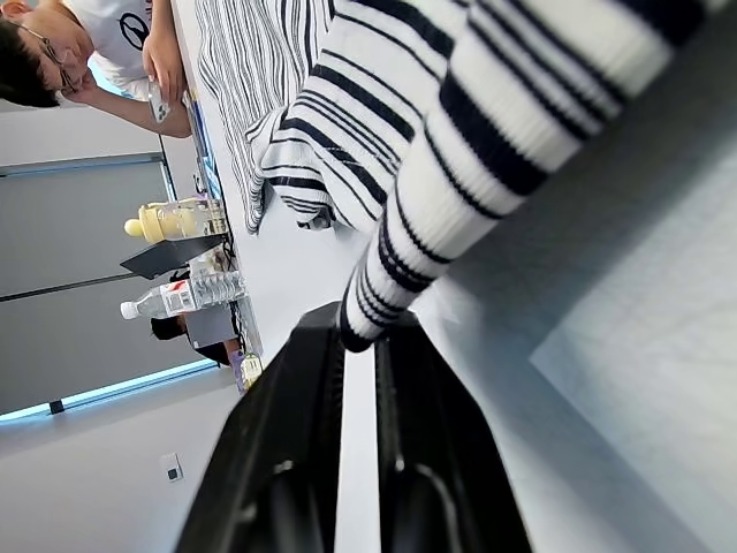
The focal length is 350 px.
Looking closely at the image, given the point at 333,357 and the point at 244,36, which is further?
the point at 244,36

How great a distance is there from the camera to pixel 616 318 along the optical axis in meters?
0.062

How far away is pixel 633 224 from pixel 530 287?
22 millimetres

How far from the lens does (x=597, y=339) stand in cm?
6.6

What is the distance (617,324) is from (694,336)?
0.011 m

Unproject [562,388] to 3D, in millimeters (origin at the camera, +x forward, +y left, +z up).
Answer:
(74, -40, -20)

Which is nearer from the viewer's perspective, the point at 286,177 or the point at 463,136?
the point at 463,136

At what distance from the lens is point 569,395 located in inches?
2.90

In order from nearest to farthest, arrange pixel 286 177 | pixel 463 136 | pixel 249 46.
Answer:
pixel 463 136, pixel 286 177, pixel 249 46

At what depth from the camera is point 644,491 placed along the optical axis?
0.214 feet

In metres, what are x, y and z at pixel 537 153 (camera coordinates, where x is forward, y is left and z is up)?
(0.049, -0.023, 0.020)

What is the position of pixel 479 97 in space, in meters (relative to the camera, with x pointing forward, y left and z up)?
(0.049, -0.015, 0.028)

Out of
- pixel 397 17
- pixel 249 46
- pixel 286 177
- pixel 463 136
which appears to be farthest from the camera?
pixel 249 46

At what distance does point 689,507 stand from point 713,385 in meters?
0.024

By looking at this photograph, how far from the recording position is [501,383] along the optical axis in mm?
88

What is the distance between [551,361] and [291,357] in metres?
0.054

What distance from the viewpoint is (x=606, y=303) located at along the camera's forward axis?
6.3cm

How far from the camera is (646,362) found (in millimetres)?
60

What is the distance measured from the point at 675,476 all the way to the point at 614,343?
0.024 m

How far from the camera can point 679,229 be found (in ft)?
0.169

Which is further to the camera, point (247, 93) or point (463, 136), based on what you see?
point (247, 93)

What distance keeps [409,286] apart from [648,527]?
6.5 centimetres

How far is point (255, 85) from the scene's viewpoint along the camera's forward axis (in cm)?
19.8
